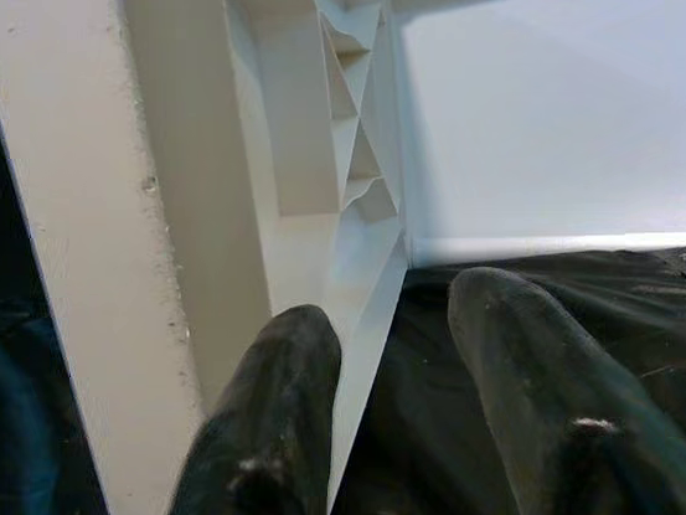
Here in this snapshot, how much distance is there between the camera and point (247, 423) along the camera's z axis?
64mm

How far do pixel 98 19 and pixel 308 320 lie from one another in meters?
0.072

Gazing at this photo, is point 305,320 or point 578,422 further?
point 305,320

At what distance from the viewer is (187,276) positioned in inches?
4.46

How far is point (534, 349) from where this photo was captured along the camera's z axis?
68 mm

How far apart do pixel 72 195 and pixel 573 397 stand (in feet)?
0.337

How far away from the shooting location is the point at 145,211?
0.356 feet

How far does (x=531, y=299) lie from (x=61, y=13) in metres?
0.103

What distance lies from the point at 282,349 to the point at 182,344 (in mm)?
51

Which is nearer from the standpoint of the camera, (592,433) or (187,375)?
(592,433)

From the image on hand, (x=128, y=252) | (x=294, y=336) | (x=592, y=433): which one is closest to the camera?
(x=592, y=433)

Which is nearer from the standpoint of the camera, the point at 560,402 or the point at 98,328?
the point at 560,402

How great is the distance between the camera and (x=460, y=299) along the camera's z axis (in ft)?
0.317

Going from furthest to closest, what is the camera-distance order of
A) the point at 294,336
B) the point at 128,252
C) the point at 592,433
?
1. the point at 128,252
2. the point at 294,336
3. the point at 592,433

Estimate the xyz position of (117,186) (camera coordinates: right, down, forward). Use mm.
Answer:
(-48, -15, 107)

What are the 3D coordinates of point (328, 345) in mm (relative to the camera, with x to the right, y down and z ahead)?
(-3, 15, 86)

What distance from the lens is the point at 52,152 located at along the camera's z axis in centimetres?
10.6

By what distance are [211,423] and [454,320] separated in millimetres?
52

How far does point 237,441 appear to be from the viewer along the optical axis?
63mm

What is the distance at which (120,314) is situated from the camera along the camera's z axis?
11.6 centimetres

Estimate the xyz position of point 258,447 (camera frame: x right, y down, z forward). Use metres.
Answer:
(-0.010, 0.023, 0.062)

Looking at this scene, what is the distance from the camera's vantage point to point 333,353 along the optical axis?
0.086m

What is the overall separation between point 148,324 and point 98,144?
1.62 inches
